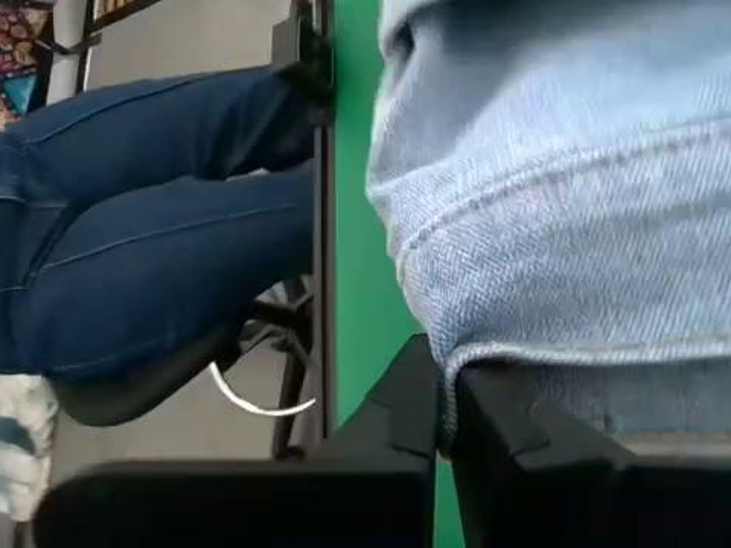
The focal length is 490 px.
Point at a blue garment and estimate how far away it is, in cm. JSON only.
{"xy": [92, 250], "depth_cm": 57.3}
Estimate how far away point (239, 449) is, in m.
1.411
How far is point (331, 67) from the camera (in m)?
0.394
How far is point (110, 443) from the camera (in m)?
1.634
